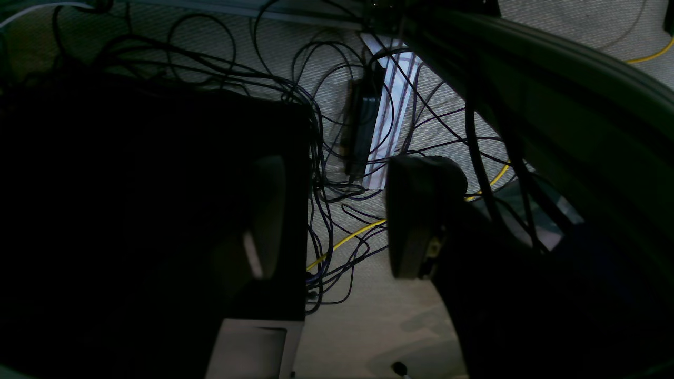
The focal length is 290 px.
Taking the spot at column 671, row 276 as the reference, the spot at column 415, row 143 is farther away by 60 cm.
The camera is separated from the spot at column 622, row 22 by 63 cm.
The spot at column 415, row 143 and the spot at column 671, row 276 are 62 cm apart.
